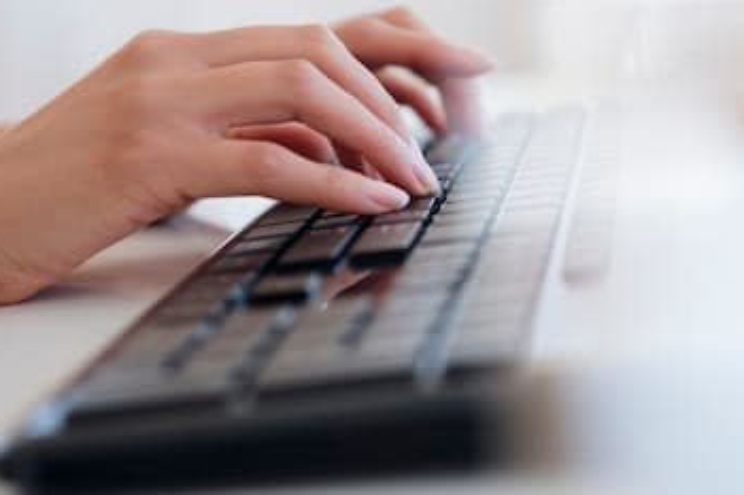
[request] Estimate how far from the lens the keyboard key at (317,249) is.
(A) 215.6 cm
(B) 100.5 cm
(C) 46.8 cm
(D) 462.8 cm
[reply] (C) 46.8 cm
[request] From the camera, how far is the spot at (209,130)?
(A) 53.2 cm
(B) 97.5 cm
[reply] (A) 53.2 cm
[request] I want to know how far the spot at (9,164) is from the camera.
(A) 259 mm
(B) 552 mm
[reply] (B) 552 mm
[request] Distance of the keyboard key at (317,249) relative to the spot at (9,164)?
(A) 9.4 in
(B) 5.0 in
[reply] (B) 5.0 in
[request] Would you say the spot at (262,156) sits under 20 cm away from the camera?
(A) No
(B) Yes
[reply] (A) No
